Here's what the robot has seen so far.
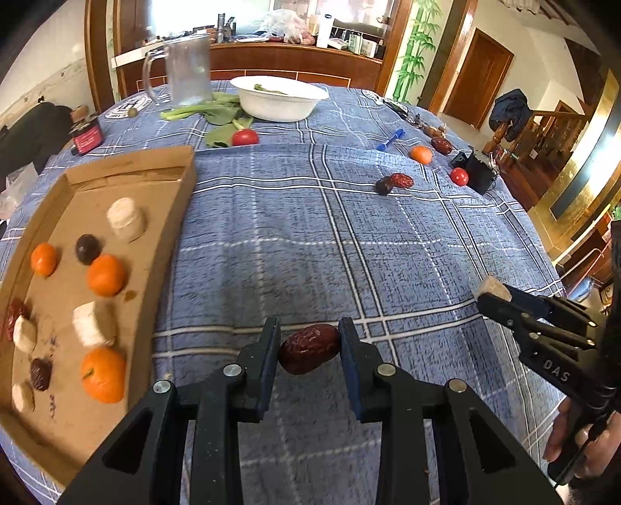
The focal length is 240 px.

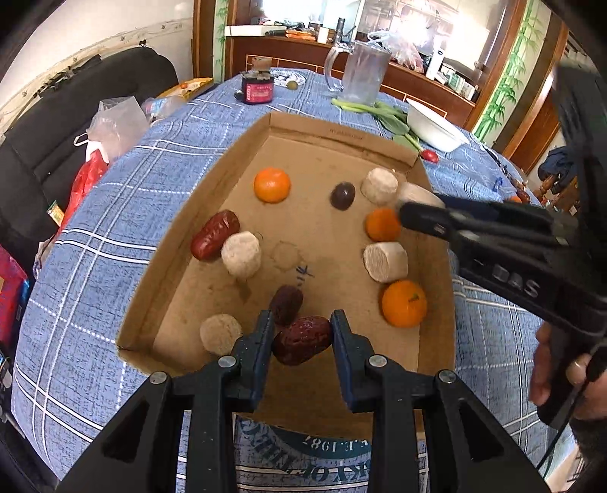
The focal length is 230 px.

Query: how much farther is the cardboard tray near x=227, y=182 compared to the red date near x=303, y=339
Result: 11 centimetres
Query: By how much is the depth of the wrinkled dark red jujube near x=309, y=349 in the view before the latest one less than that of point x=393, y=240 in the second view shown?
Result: 10 centimetres
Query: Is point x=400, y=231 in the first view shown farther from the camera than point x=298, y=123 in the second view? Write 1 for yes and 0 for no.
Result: 0
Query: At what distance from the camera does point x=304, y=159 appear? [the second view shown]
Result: 26 centimetres
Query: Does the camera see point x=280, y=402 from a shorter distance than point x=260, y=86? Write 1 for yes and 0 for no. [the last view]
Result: 1
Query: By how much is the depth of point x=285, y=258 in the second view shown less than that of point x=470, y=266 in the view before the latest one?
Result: 3 centimetres
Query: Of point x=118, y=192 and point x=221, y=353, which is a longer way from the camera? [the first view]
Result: Point x=118, y=192
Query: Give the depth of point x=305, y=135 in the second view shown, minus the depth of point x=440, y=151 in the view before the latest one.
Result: -9 centimetres
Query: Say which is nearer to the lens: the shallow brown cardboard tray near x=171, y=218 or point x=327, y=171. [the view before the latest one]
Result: The shallow brown cardboard tray near x=171, y=218
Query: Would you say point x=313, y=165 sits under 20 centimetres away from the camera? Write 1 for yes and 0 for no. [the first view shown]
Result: 0
